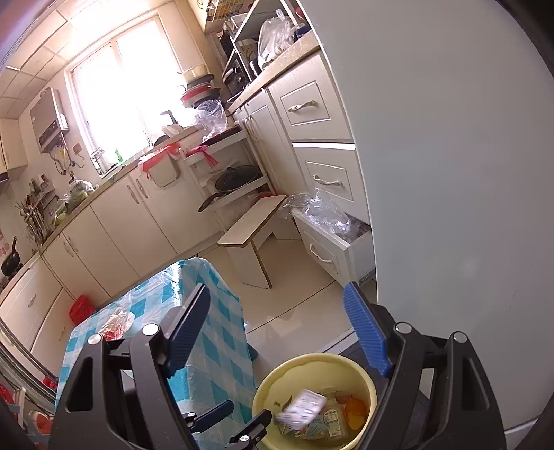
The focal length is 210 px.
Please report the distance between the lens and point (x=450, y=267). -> 16.0 cm
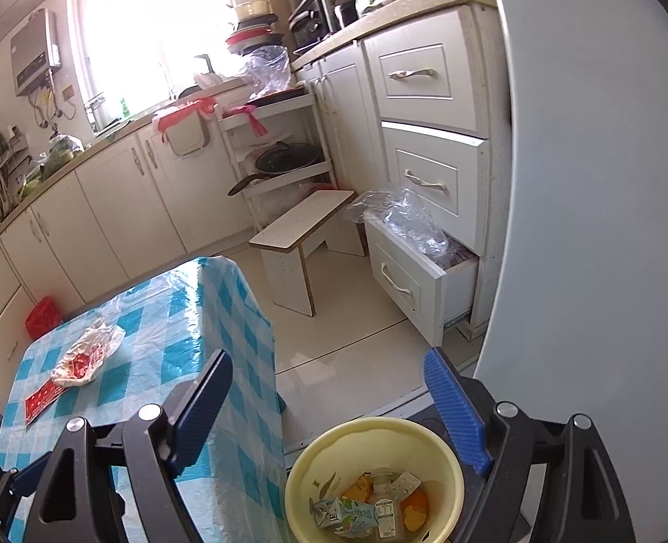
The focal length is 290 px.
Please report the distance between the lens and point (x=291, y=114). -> 109.7 cm
